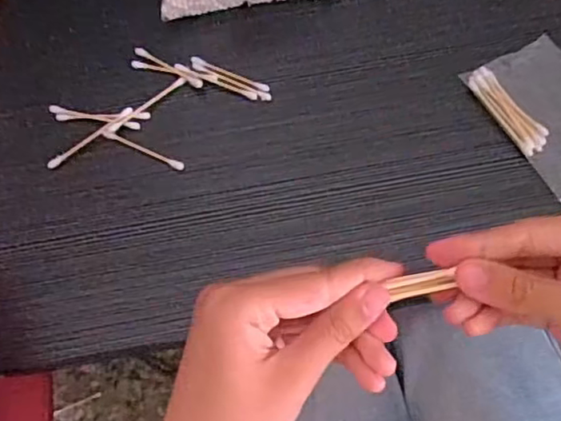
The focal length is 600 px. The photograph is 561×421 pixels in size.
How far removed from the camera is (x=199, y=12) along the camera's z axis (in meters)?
0.483

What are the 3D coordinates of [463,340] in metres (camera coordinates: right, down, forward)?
(0.111, 0.079, 0.357)

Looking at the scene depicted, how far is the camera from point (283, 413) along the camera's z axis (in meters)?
0.251

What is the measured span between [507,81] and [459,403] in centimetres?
22.2

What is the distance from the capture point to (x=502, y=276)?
252mm

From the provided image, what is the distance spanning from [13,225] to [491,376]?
1.110ft

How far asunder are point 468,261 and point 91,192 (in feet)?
1.037

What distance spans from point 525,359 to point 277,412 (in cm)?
17.7

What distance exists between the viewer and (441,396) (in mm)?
363

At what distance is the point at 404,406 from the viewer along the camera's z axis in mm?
382

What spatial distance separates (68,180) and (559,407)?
1.212ft

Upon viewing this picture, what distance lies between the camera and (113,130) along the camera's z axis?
0.441m

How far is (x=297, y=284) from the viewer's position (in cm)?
25.4

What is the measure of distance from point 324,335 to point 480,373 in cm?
14.2

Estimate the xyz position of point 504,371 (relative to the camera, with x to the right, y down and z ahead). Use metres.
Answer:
(0.132, 0.095, 0.347)

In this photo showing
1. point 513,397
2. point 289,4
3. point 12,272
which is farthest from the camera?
point 289,4

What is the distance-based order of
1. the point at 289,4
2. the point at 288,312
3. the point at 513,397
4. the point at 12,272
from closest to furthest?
the point at 288,312 < the point at 513,397 < the point at 12,272 < the point at 289,4

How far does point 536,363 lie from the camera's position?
34.9 centimetres

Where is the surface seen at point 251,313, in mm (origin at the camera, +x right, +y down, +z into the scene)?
(-11, 41, 244)

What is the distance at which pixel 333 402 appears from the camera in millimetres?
358

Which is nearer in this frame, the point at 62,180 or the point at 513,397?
the point at 513,397

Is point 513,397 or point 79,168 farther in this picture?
point 79,168

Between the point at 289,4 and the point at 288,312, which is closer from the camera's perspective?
the point at 288,312
